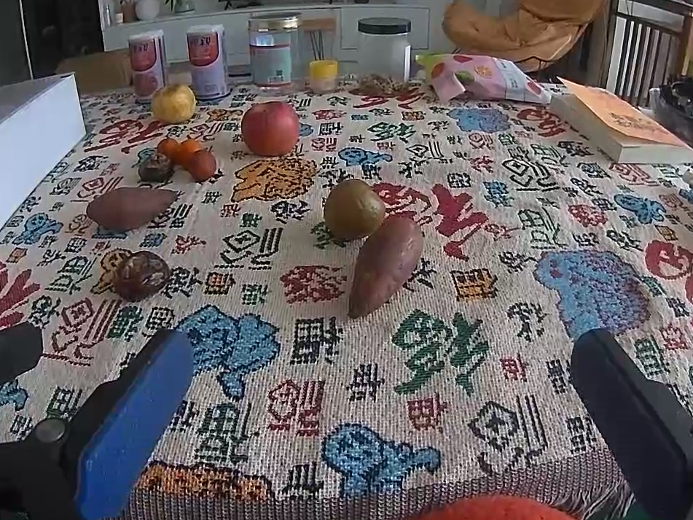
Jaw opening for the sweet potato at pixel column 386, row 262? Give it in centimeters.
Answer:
About 3.8 cm.
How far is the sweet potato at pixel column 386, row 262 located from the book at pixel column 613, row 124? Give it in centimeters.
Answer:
About 40.0 cm.
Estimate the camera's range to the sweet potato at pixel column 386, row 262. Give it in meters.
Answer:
About 0.291 m.
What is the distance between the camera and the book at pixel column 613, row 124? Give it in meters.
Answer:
About 0.518 m.
